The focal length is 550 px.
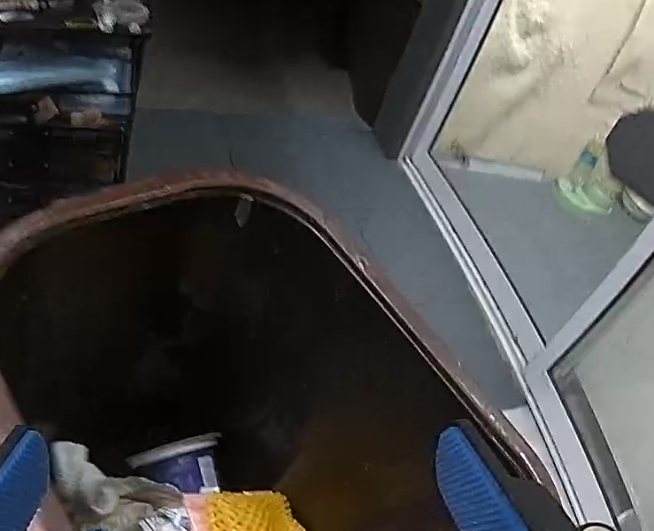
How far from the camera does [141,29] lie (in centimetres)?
56.3

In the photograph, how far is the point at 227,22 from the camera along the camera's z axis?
221.1 cm

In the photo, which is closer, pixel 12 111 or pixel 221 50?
pixel 12 111

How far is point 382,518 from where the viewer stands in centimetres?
32.9

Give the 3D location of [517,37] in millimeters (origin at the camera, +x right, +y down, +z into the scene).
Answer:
(577, -661, 1431)

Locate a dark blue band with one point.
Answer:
(180, 455)

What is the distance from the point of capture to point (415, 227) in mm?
1490

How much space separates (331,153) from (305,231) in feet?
4.474

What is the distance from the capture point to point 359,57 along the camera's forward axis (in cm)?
203.0

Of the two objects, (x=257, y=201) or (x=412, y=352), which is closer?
(x=412, y=352)

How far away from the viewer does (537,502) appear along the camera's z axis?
0.277ft

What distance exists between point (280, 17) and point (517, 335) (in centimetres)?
192.4

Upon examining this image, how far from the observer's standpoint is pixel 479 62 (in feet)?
4.781

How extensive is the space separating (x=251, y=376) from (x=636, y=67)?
1922 millimetres

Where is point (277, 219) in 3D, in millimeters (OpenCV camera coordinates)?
(-29, -27, 319)

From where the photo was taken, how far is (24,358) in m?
0.250

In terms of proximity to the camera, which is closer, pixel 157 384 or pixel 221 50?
pixel 157 384

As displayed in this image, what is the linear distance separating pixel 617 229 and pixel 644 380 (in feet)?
3.603

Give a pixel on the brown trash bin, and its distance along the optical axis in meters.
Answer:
(152, 218), 0.285 meters
